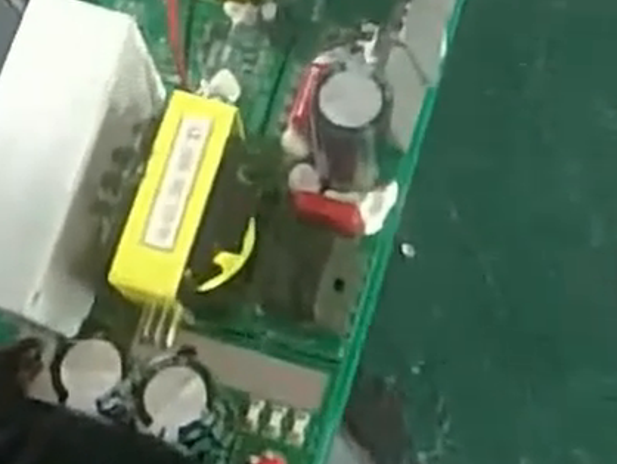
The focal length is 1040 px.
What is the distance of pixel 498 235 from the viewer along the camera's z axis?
11.14 inches

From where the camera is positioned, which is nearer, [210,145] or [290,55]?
[210,145]

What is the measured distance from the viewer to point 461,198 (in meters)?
0.285

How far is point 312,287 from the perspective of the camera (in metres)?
0.246

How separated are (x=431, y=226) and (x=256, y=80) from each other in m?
0.062

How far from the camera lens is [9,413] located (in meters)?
0.251

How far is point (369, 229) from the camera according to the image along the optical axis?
26.6cm

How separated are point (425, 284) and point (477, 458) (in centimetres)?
4.7

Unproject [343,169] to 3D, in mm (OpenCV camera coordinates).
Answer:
(9, -16, 265)

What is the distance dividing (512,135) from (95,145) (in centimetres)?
11.9

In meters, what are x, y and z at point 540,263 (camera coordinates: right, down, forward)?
(0.063, 0.009, 0.281)

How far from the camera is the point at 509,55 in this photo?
0.947ft

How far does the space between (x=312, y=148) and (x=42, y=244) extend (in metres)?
0.077

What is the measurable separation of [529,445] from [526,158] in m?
0.077

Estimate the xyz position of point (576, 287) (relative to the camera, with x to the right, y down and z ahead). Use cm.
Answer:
(7.2, 1.5, 27.8)

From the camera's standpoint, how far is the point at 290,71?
279 mm

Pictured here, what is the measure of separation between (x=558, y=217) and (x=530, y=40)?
51mm

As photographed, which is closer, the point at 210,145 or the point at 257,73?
the point at 210,145

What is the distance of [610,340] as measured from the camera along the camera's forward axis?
27.5 centimetres

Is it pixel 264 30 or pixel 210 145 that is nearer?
pixel 210 145

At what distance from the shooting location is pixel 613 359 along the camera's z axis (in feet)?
0.899
